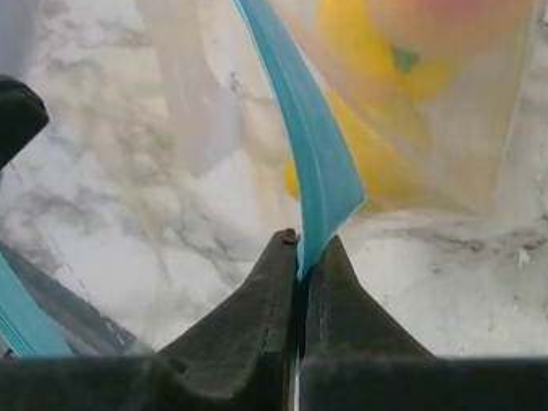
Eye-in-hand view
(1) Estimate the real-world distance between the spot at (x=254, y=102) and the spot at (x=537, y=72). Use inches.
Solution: 7.7 in
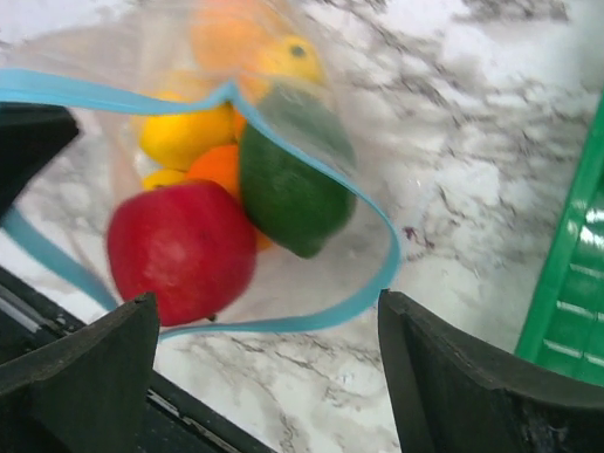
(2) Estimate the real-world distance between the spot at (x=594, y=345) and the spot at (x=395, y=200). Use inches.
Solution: 6.3 in
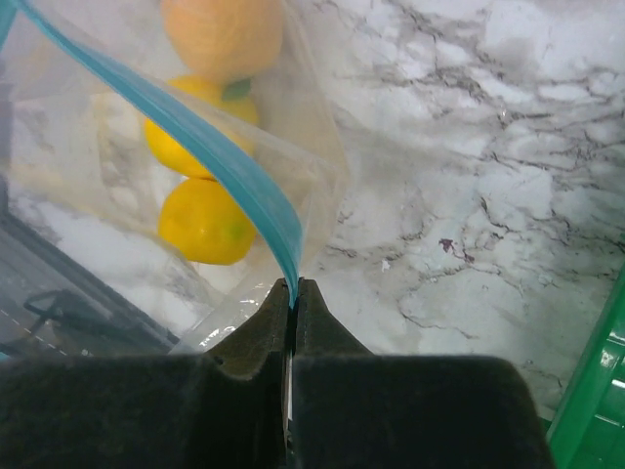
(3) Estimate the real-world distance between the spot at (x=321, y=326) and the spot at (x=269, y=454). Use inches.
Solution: 1.3 in
